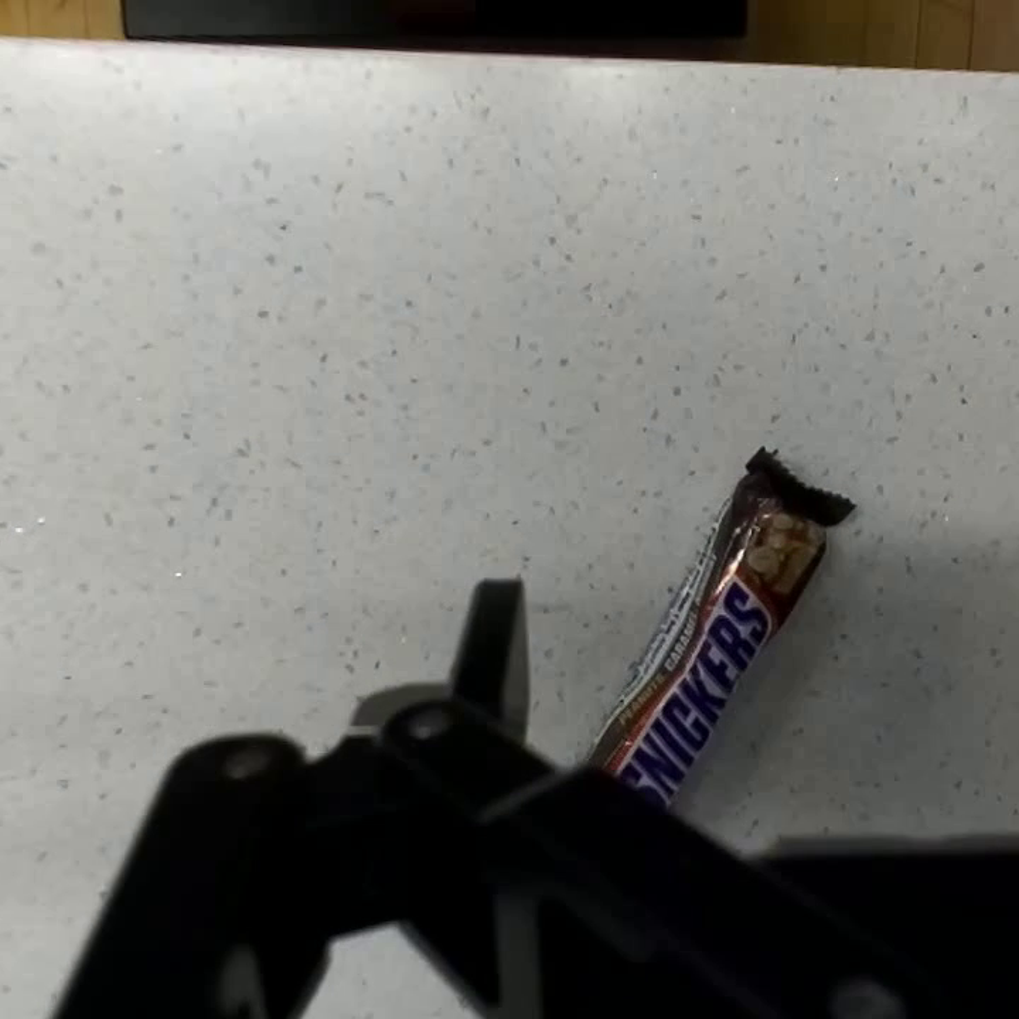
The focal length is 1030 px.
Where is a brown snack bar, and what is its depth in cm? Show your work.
Pixel: (706, 665)
Edges: (671, 603), (756, 655)
Size in the image = √((756 − 671)² + (655 − 603)²) = 100 px
Real size ≈ 3.1 cm
Distance = focal length × real size / size in the image = 1030 × 3.1 / 100 = 31.9 cm
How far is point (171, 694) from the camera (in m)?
0.314
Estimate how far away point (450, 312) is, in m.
0.300
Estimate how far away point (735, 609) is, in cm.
29.7
